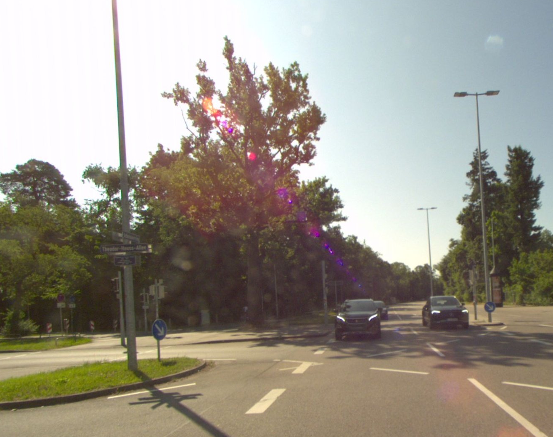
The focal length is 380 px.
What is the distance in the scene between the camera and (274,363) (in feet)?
34.4

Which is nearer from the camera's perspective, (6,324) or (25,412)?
(25,412)

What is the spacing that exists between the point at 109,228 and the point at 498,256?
55111mm

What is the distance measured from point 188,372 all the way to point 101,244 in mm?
34556

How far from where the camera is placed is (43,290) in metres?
44.7

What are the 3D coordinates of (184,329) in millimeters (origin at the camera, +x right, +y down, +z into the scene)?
(-7676, 9636, 34932)

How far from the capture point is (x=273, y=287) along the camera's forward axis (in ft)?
159

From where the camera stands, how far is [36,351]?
19.6 m

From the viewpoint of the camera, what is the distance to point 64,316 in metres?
42.3

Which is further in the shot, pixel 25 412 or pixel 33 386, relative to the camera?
pixel 33 386

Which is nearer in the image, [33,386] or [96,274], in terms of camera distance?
[33,386]

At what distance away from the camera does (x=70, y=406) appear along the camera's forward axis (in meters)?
7.43

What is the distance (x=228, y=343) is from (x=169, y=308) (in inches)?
928

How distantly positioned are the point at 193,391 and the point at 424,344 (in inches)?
319

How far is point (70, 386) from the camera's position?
893 cm

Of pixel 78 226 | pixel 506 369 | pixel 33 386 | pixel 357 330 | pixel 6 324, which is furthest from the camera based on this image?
pixel 78 226

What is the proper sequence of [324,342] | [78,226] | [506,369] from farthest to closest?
[78,226] > [324,342] > [506,369]

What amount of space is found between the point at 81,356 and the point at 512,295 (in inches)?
2027

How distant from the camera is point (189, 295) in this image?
38.7 metres

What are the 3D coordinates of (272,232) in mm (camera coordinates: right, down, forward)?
(-85, 967, 26466)

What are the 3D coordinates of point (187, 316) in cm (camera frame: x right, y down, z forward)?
(-824, 958, 3903)

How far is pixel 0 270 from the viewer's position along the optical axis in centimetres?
4682

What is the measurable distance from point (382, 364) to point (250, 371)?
3336mm
